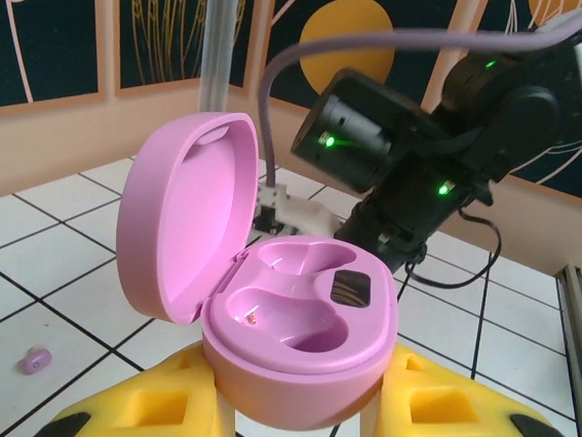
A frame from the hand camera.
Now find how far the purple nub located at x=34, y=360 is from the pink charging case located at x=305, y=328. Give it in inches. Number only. 13.1
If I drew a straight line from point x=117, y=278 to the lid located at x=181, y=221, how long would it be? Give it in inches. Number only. 15.3
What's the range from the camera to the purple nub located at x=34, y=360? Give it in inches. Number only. 12.7
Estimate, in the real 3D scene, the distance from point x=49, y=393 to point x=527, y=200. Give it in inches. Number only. 27.8
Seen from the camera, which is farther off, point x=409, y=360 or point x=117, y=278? point x=117, y=278
